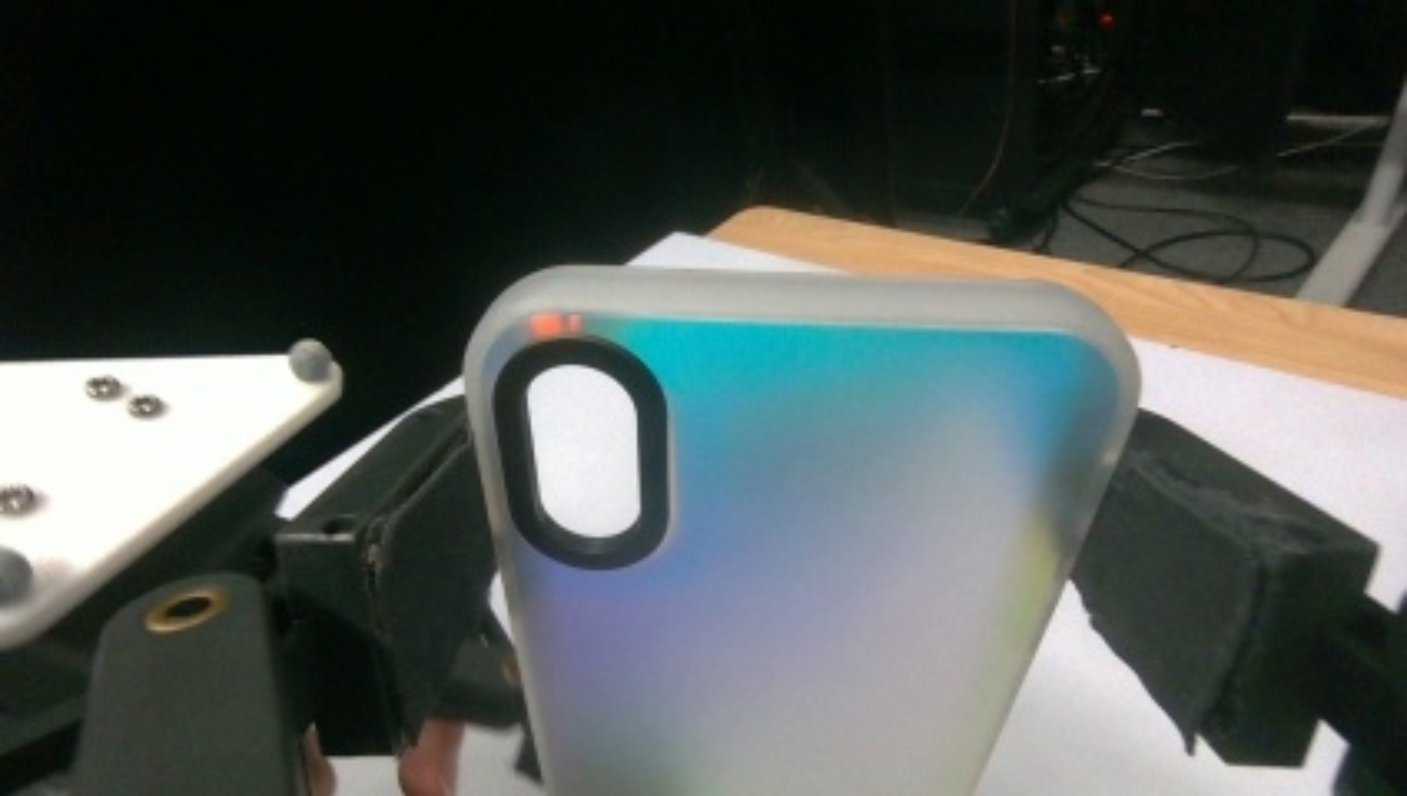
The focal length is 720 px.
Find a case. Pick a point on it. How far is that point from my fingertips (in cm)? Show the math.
Where the fingertips would meet: at (758, 438), depth: about 11.2 cm
Case: at (798, 548), depth: about 8.2 cm
Forward = object depth - fingertip depth = 8.2 - 11.2 = -3.0 cm
Right of the fingertips: about 0.2 cm
Down from the fingertips: about 1.1 cm
Straight-line distance = sqrt(forward^2 + right^2 + down^2) = sqrt((-3.0)^2 + 0.2^2 + 1.1^2) = 3.2 cm
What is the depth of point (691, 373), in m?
0.07
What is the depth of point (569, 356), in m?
0.07
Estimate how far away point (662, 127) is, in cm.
137.4
